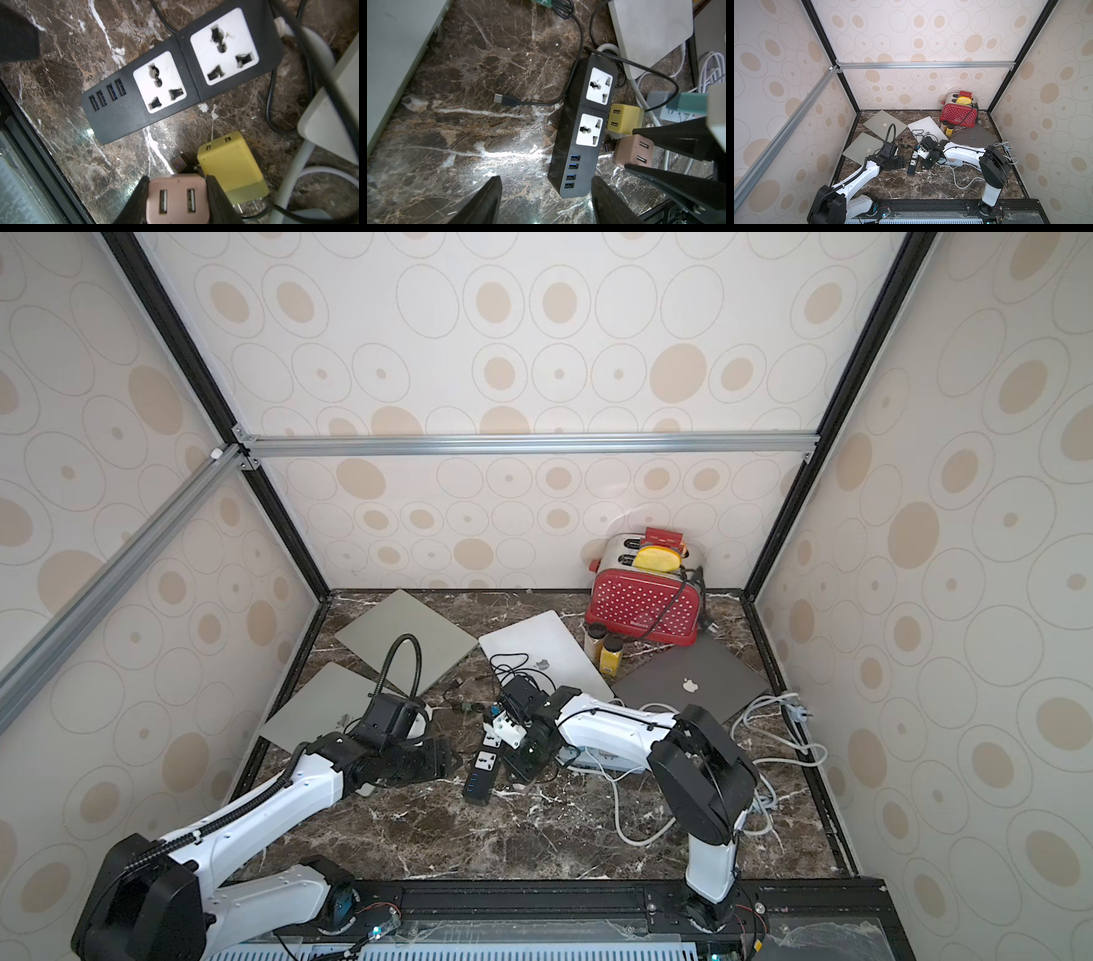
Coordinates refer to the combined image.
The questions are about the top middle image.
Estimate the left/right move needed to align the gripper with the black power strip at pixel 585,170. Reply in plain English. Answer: It comes to 49 millimetres to the right.
